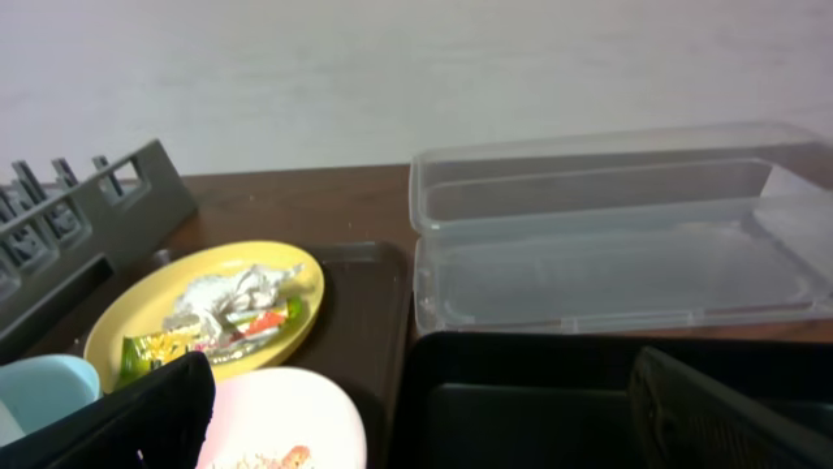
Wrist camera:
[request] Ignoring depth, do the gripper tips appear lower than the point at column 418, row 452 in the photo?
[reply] No.
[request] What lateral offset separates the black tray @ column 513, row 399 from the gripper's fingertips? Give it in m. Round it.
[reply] Right by 0.06 meters.
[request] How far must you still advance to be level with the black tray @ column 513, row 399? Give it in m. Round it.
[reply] Around 0.13 meters.
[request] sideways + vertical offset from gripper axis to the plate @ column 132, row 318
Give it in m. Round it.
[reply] Left by 0.24 meters, then down by 0.15 meters.
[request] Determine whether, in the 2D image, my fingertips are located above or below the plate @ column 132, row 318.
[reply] Below.
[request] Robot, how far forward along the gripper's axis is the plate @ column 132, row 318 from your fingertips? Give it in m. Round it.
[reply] Around 0.22 meters.
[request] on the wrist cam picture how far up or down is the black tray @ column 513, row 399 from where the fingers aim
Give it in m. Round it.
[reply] Down by 0.14 meters.
